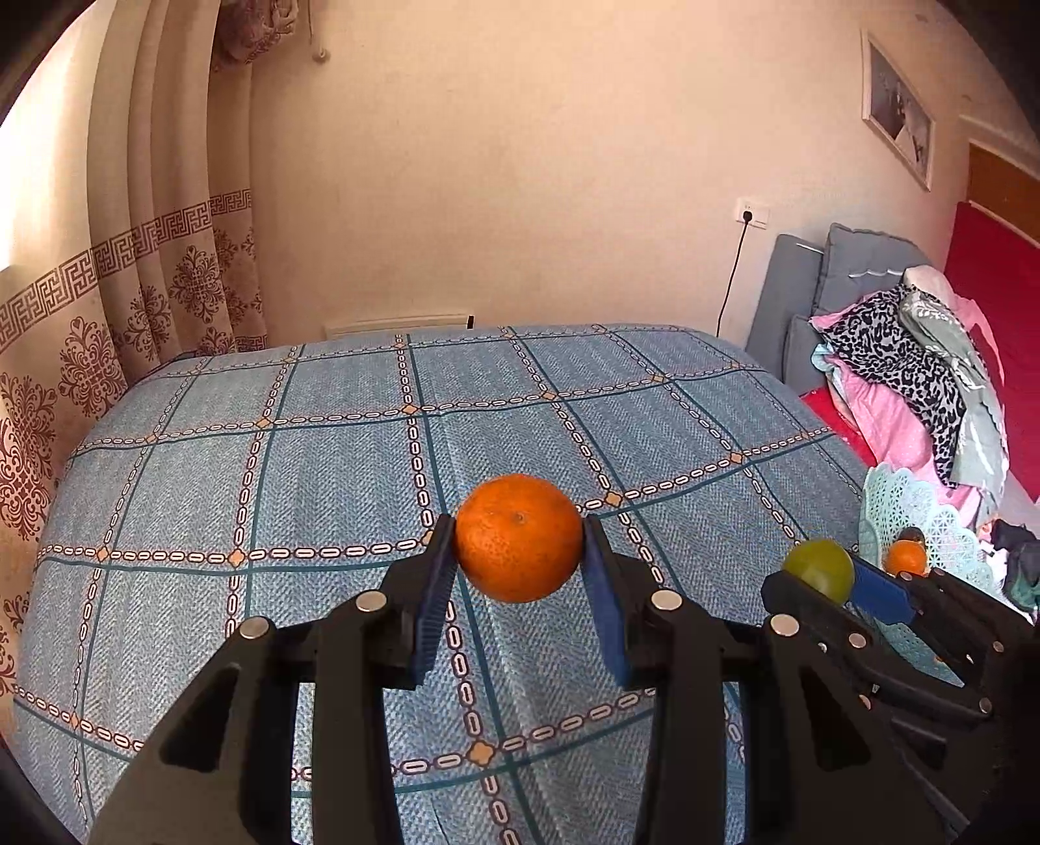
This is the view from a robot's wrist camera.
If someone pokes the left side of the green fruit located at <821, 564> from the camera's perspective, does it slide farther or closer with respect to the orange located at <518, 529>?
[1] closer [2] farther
2

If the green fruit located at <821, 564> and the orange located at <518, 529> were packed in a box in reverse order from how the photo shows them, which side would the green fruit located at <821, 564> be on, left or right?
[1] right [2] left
2

